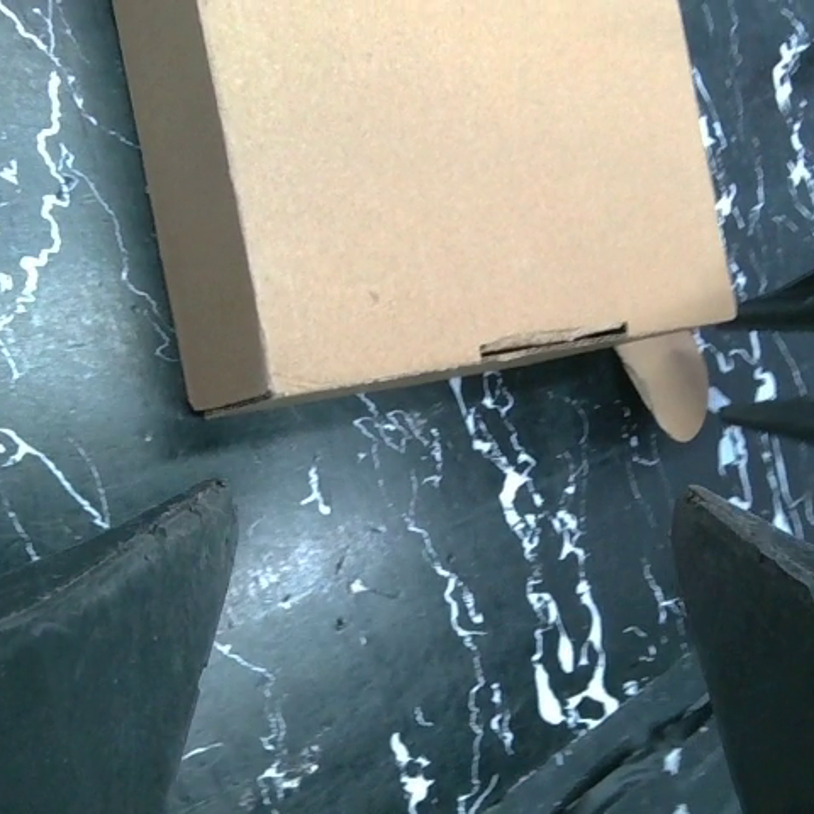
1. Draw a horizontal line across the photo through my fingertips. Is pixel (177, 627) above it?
no
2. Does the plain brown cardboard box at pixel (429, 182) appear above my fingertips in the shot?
yes
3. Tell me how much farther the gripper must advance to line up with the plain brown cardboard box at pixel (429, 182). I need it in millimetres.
94 mm
